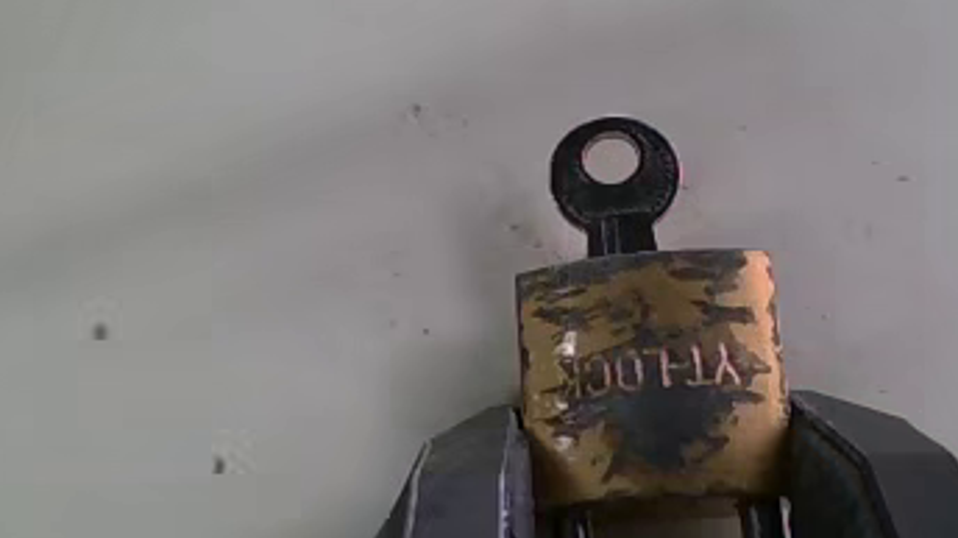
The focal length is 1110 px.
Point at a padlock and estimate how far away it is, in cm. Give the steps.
Position in the image: (653, 358)
Edge pixels: (528, 426), (787, 417)
Size in the image = sqrt((787 - 528)^2 + (426 - 417)^2) = 259 px
Physical size ≈ 2.2 cm
Distance = focal length * physical size / size in the image = 1110 * 2.2 / 259 = 9.4 cm
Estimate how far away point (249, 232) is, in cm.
11.7
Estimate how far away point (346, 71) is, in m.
0.123
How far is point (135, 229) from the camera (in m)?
0.117
